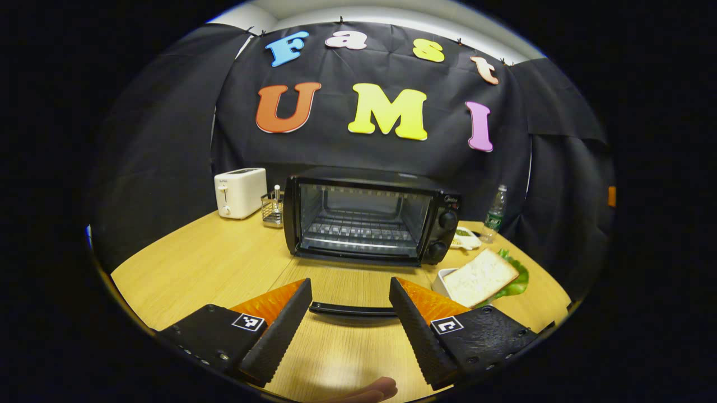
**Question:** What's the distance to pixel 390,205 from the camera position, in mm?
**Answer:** 502

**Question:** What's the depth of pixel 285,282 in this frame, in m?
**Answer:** 0.266

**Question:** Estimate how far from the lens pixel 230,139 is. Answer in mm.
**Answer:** 615

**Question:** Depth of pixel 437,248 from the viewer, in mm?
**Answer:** 301

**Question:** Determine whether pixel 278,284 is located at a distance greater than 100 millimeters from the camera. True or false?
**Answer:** true

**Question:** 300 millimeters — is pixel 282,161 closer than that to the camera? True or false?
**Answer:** false

